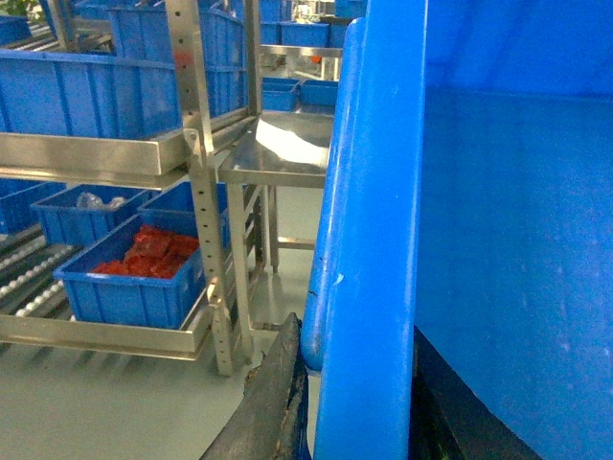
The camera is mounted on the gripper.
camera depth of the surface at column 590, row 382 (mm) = 210
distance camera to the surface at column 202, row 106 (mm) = 918
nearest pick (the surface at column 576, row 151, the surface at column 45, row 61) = surface at column 576, row 151
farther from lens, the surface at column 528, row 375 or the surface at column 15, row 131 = surface at column 15, row 131
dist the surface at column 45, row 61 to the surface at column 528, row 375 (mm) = 970
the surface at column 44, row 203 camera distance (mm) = 1599
